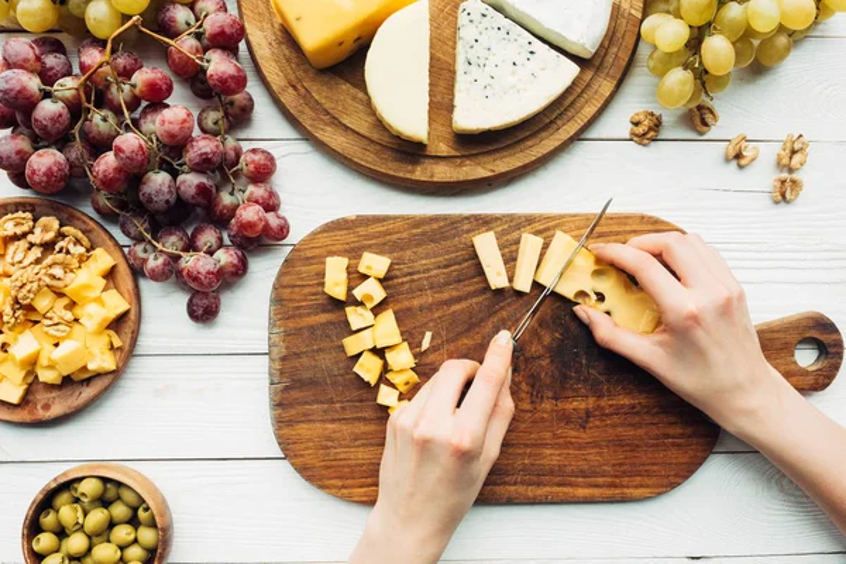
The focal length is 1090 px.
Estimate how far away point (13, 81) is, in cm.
72.7
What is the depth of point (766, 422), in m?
0.78
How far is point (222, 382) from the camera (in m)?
0.82
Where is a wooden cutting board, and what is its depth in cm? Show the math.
Pixel: (553, 363)
Edges: (270, 325), (824, 388)
Apparent span = sqrt((824 - 270)^2 + (388 - 325)^2) = 558 px
Real span: about 41.0 cm
Distance from the camera = focal length * real span / apparent span = 1090 * 41.0 / 558 = 80.1 cm
